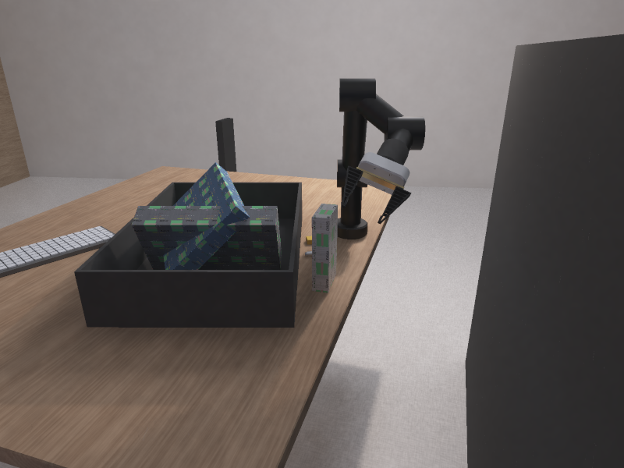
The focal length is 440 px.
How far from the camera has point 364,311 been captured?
2.36 metres

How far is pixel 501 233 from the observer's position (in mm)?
1320

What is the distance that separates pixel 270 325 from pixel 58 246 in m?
0.69

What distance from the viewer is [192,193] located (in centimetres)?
108.6

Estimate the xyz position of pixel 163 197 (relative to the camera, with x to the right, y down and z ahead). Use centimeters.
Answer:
(-42.3, -10.3, 125.9)

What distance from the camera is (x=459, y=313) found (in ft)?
7.67

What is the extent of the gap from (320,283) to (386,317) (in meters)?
1.43

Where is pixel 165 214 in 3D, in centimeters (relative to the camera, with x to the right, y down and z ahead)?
(-30.8, -4.2, 93.1)

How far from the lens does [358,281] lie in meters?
1.03

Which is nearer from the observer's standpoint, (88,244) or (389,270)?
(88,244)

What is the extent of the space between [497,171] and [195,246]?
1166 mm

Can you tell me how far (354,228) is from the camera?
1.24m

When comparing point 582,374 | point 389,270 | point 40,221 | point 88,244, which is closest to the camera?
point 582,374

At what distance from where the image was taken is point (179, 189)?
1362mm

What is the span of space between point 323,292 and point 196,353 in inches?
12.31

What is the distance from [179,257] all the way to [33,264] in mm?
430

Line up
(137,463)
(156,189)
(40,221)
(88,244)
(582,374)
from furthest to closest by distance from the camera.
(156,189), (40,221), (88,244), (137,463), (582,374)

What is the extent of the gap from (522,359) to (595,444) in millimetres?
395

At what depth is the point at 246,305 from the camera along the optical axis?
832 millimetres

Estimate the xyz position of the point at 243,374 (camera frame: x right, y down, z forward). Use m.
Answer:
(-0.112, 0.231, 0.729)

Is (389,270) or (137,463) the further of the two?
(389,270)

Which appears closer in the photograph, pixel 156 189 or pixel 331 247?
pixel 331 247

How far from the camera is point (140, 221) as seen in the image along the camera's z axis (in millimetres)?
917
